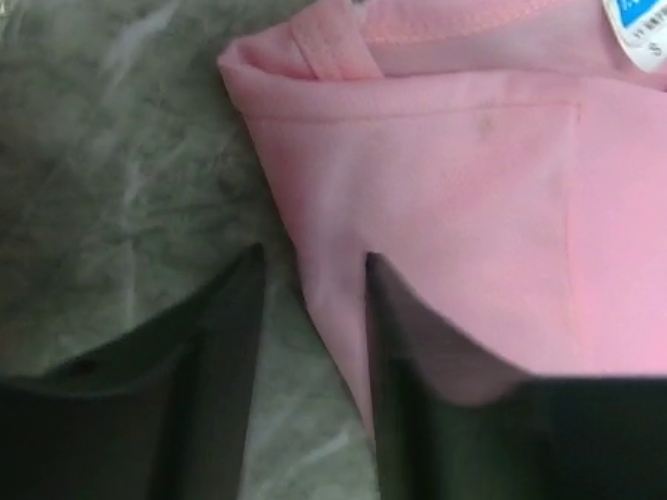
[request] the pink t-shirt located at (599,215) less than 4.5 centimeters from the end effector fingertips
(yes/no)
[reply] No
